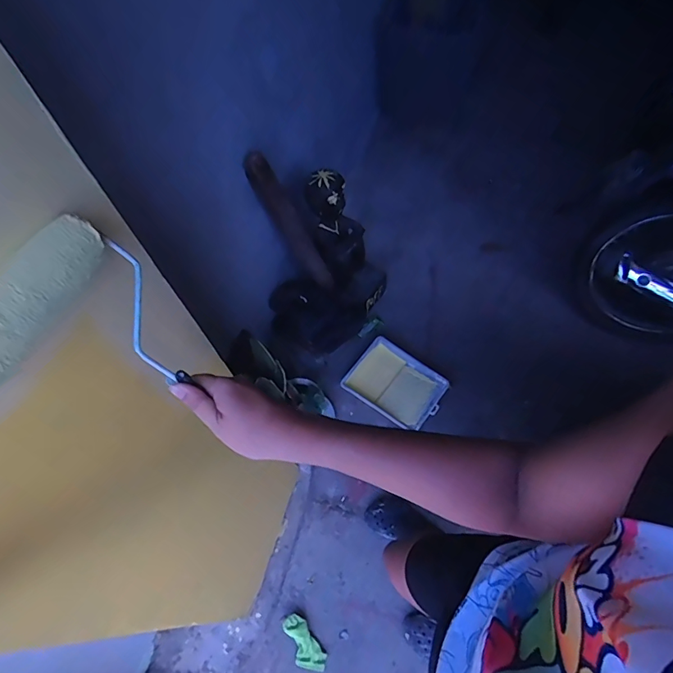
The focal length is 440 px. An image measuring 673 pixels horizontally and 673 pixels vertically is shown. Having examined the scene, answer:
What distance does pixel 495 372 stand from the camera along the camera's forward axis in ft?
6.21

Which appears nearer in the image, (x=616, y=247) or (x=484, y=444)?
(x=484, y=444)

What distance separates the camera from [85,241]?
0.41m

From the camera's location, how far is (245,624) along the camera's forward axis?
1.32m

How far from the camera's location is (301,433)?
45.4 cm

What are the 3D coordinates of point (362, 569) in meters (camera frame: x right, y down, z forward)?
(0.082, 0.743, 1.413)

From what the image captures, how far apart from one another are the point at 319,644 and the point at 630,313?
58.07 inches

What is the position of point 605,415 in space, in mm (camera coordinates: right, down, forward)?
(1019, 301, 1676)

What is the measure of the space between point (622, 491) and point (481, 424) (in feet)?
3.98

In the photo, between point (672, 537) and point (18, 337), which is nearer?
point (672, 537)

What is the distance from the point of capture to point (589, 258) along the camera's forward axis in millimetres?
1596

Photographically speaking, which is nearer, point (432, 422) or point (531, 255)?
point (432, 422)

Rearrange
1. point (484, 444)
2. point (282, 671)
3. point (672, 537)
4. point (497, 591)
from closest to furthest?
1. point (672, 537)
2. point (484, 444)
3. point (497, 591)
4. point (282, 671)

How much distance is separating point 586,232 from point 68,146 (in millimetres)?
1614

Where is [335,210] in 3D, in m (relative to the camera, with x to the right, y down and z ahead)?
(-0.003, -0.404, 1.420)

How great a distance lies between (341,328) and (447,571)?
1.02 metres

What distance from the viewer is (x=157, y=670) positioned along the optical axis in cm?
133.0

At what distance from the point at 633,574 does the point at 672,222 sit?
1422mm

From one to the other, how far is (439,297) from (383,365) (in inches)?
19.01

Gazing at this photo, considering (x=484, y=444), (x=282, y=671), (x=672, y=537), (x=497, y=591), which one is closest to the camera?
(x=672, y=537)

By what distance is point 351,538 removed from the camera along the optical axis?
1459mm

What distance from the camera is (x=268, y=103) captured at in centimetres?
172.1

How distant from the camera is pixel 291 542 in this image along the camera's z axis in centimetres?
143.2
